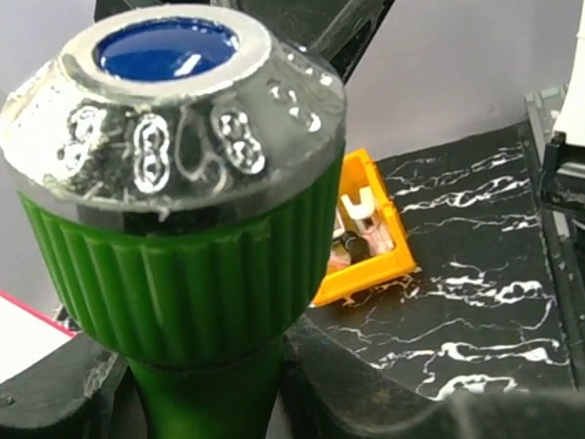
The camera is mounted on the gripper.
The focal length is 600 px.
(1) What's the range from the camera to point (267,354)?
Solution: approx. 8.9 centimetres
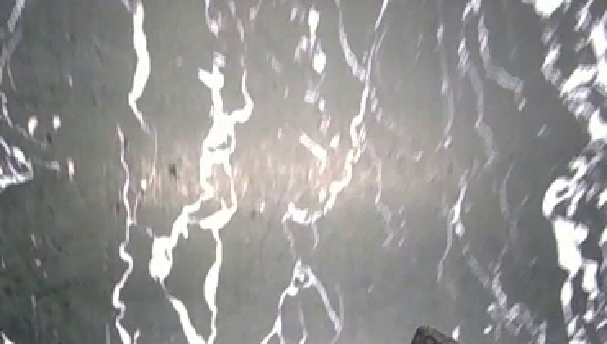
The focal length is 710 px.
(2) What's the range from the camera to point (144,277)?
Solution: approx. 34.4 centimetres
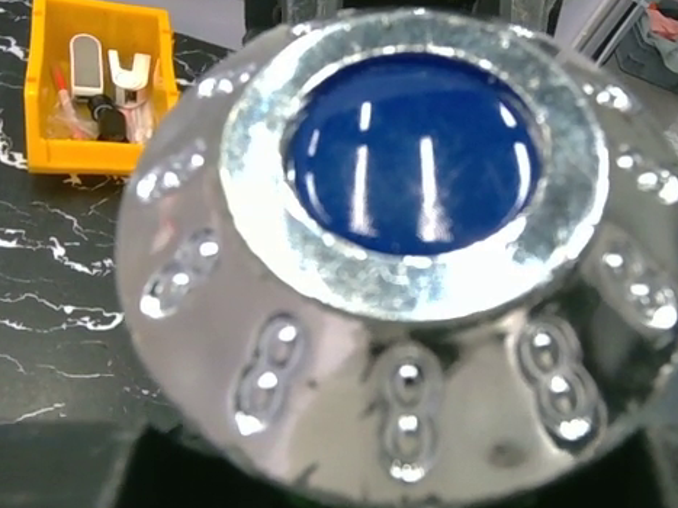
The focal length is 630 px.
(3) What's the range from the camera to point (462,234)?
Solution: approx. 6.7 centimetres
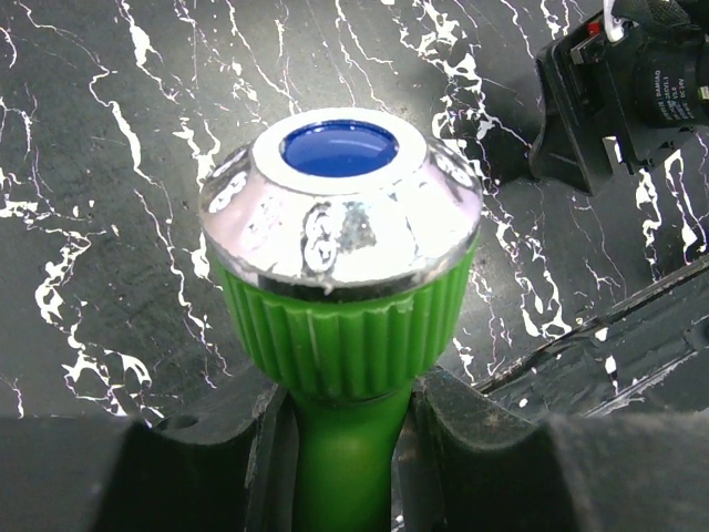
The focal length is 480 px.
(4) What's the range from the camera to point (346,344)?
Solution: approx. 7.0 centimetres
